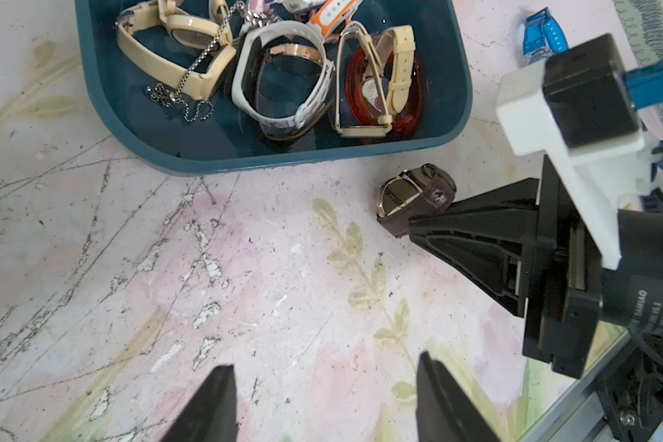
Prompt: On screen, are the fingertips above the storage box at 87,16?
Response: no

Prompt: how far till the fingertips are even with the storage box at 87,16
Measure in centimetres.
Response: around 12.1 centimetres

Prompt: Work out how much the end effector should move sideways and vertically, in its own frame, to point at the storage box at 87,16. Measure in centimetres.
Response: left by 10.9 centimetres, up by 6.8 centimetres

